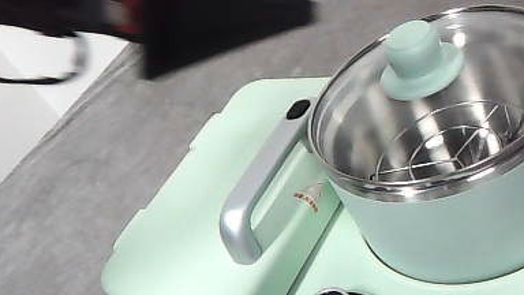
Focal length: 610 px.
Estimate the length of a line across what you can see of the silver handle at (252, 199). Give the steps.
Real span ≈ 11.4 cm
Opposite edges: (232, 258), (281, 118)
Apparent span = √((281 − 232)² + (258 − 118)²) = 148 px
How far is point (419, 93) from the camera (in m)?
0.353
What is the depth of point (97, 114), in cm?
96.9
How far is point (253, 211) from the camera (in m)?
0.448
